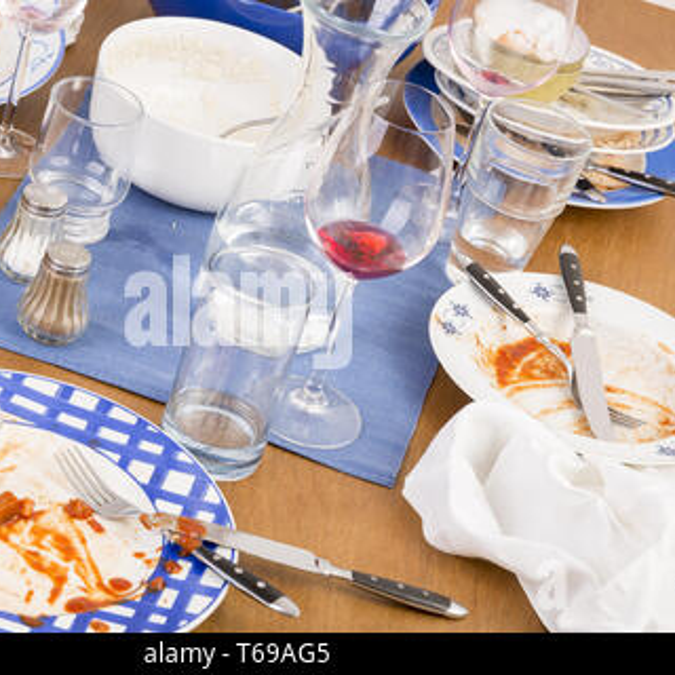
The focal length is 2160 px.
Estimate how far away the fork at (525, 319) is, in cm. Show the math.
Opposite edges: (464, 265), (633, 429)
Physical span parallel to the image plane ≈ 18.6 cm
Span in pixels = √((633 − 464)² + (429 − 265)²) = 235 px
Distance = focal length × physical span ÷ span in pixels = 2160 × 18.6 ÷ 235 = 171.0 cm
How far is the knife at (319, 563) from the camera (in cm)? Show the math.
Opposite edges: (149, 517), (467, 612)
Physical span parallel to the image plane ≈ 22.2 cm
Span in pixels = √((467 − 149)² + (612 − 517)²) = 332 px
Distance = focal length × physical span ÷ span in pixels = 2160 × 22.2 ÷ 332 = 144.4 cm
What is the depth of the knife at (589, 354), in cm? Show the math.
Opposite edges: (564, 244), (599, 439)
Physical span parallel to the image plane ≈ 15.5 cm
Span in pixels = √((599 − 564)² + (439 − 244)²) = 198 px
Distance = focal length × physical span ÷ span in pixels = 2160 × 15.5 ÷ 198 = 169.1 cm
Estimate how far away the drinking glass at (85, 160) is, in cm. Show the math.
Opposite edges: (105, 79), (64, 237)
Physical span parallel to the image plane ≈ 12.7 cm
Span in pixels = √((105 − 64)² + (237 − 79)²) = 163 px
Distance = focal length × physical span ÷ span in pixels = 2160 × 12.7 ÷ 163 = 168.3 cm
